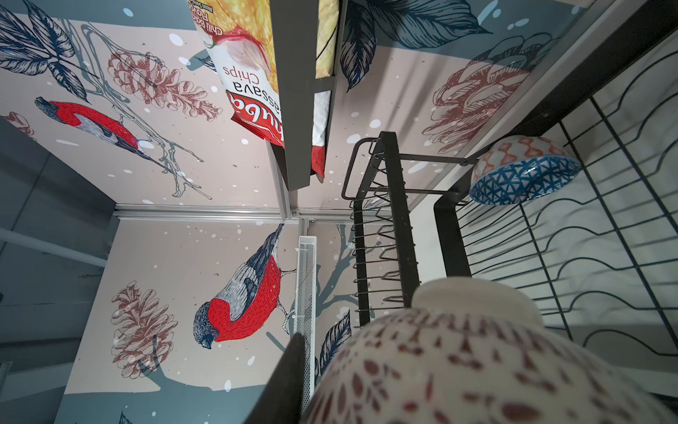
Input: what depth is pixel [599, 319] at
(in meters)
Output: Estimated at 0.258 m.
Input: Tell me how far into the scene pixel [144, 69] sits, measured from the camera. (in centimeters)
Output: Maybe 39.1 cm.
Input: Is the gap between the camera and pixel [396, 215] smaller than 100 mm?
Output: No.
